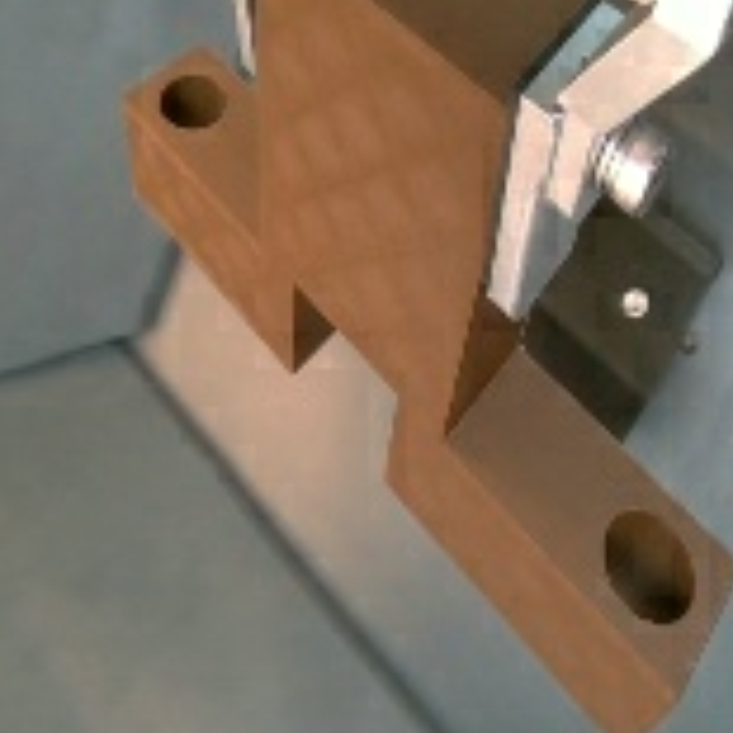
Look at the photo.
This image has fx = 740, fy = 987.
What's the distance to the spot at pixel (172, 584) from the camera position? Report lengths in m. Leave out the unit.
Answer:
0.429
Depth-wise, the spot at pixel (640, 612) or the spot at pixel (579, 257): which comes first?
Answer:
spot at pixel (640, 612)
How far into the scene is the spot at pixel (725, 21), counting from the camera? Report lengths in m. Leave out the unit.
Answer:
0.088
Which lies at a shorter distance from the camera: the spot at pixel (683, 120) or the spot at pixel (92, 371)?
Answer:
spot at pixel (683, 120)
